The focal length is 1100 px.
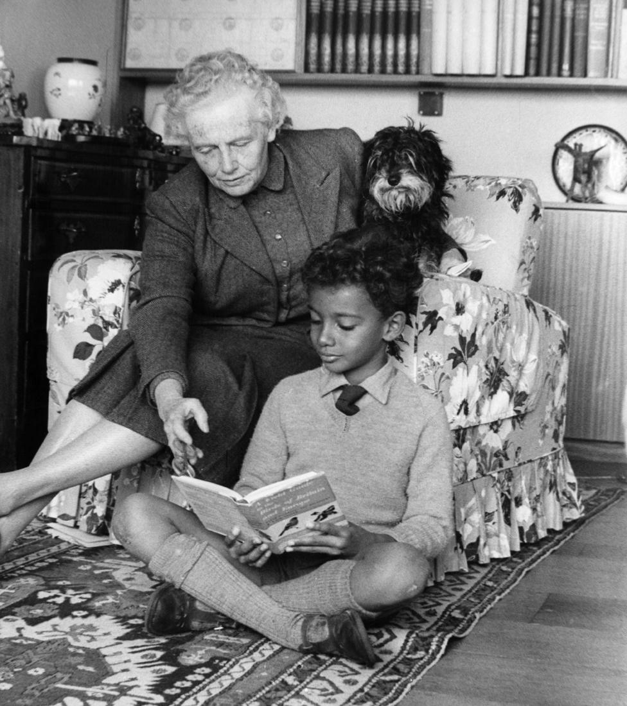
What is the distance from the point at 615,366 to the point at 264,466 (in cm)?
194

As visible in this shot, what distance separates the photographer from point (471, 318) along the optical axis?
7.14ft

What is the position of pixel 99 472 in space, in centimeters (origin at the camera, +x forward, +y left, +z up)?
(194, 38, -21)

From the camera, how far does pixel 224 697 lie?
4.89 feet

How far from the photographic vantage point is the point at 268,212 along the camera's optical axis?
2.17 metres

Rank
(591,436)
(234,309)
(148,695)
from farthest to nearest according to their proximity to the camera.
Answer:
1. (591,436)
2. (234,309)
3. (148,695)

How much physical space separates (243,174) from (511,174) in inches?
76.1

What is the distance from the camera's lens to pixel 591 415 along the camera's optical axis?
3.51 meters

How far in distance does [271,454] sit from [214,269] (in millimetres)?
434

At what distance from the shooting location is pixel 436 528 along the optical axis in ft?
5.71

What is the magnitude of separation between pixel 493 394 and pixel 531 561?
360 mm

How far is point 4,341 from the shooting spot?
272 cm

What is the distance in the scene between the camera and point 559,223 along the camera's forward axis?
348 centimetres

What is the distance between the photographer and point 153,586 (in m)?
2.00

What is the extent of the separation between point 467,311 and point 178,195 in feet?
2.00

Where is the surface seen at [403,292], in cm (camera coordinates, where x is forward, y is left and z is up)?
(190, -16, 10)

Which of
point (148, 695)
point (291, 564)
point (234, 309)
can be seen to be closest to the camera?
point (148, 695)

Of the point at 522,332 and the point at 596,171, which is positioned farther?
the point at 596,171

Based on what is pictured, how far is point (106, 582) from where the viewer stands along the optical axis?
2021mm

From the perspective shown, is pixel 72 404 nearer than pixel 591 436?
Yes

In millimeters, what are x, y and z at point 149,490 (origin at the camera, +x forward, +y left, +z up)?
(2232, 333, -279)

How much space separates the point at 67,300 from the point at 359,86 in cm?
189

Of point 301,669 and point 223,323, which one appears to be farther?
point 223,323
